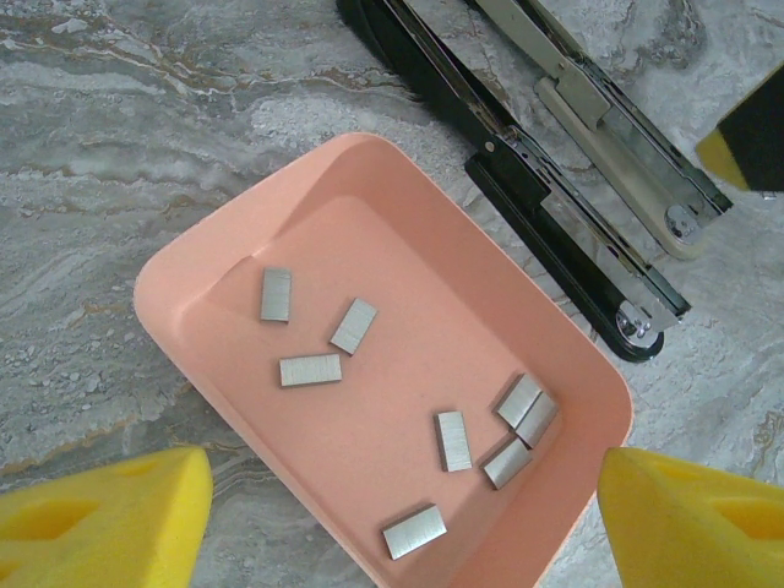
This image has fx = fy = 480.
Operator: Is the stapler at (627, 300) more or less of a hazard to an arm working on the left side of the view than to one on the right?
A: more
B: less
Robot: B: less
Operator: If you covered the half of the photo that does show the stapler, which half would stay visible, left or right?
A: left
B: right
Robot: A: left
